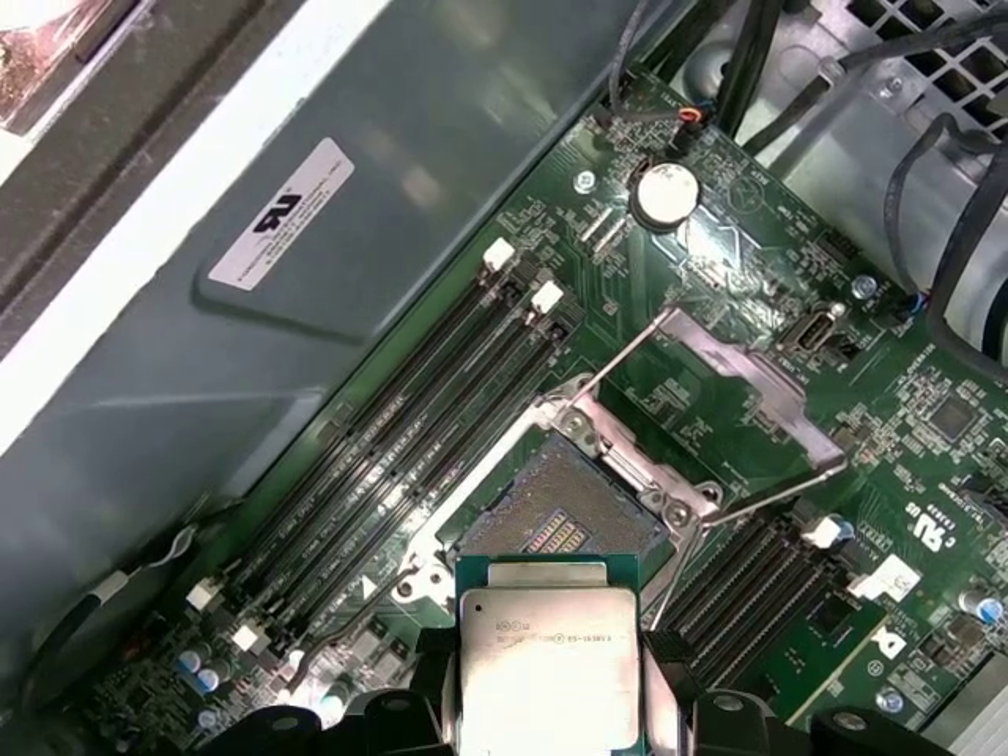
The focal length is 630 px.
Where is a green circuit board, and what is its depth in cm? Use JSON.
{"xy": [753, 263], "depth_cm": 21.1}
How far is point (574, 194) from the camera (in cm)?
21.3
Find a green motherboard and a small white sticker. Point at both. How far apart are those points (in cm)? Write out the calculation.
Green motherboard: at (799, 622), depth ~ 20.4 cm
Small white sticker: at (277, 224), depth ~ 10.6 cm
Gap across the image ~ 17.2 cm
Depth gap = 20.4 - 10.6 = 9.8 cm
Straight-line distance = sqrt(gap across the image**2 + depth gap**2) = sqrt(17.2**2 + 9.8**2) = 19.8 cm
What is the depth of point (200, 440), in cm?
15.4
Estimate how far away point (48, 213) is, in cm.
6.6
